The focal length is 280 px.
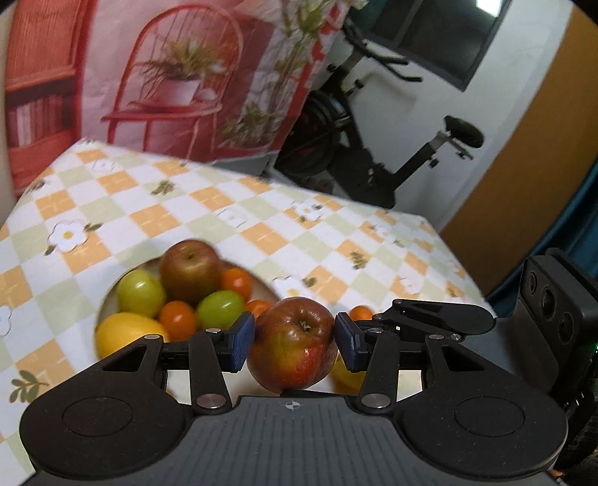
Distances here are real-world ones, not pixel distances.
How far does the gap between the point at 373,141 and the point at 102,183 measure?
1469 mm

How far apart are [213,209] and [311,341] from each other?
31.5 centimetres

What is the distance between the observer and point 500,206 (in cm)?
77.2

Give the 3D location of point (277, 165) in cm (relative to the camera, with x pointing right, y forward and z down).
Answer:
(-9.0, 154.8, -50.2)

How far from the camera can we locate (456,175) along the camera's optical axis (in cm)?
130.9

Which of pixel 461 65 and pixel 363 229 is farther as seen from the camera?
pixel 461 65

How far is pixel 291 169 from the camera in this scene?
1527mm

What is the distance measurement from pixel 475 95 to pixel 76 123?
1681 mm

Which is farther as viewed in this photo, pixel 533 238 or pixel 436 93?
pixel 436 93

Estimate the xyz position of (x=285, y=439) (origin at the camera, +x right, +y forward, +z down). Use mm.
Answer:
(-2, 46, 37)

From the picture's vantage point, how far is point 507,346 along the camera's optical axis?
5.42 inches

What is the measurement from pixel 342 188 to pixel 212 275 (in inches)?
51.71

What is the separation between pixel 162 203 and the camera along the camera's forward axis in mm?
371

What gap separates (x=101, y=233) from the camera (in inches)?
11.22

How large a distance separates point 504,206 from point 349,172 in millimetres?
802

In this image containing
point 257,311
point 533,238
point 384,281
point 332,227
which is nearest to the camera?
point 257,311

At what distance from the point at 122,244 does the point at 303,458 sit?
32.6 centimetres

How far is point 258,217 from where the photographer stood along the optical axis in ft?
1.429

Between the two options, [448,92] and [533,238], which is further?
[448,92]

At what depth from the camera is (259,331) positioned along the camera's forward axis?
15.2 centimetres

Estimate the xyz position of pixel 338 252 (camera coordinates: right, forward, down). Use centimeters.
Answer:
(7.2, 44.9, -0.2)

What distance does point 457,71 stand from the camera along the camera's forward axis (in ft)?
3.667

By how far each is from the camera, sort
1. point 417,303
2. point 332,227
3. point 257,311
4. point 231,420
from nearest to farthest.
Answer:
1. point 231,420
2. point 417,303
3. point 257,311
4. point 332,227
